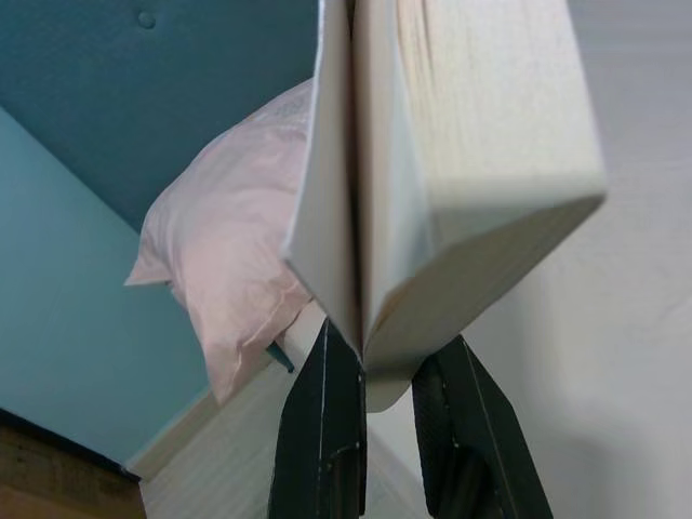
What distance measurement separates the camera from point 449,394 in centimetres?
7.1

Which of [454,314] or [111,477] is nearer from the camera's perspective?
[454,314]

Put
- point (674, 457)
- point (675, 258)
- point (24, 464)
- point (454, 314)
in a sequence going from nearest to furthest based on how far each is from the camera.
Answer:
1. point (454, 314)
2. point (674, 457)
3. point (675, 258)
4. point (24, 464)

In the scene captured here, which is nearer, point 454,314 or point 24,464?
point 454,314

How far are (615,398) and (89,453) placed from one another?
1024mm

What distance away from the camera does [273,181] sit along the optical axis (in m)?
0.525

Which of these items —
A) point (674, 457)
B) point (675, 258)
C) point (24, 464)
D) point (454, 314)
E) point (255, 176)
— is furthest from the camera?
point (24, 464)

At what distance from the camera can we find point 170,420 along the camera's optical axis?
3.253ft

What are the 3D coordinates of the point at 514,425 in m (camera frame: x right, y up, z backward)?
(0.026, -0.027, -0.069)

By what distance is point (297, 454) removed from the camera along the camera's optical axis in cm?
6.4

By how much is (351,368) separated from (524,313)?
29.1 cm

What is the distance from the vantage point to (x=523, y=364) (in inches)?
11.93

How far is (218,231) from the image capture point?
50.2 centimetres

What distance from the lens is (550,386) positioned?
0.283 m

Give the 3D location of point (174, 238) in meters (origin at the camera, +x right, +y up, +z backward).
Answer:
(-0.219, 0.022, -0.555)

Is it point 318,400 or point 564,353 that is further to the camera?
point 564,353

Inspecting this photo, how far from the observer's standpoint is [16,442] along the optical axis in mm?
819

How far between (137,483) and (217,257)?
820mm

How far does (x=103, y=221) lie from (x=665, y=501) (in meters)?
0.842

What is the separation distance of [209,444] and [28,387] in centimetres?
38.3

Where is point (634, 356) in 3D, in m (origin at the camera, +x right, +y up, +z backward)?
(0.178, -0.062, -0.272)

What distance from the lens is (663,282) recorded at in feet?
0.981

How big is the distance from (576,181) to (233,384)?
0.451 meters
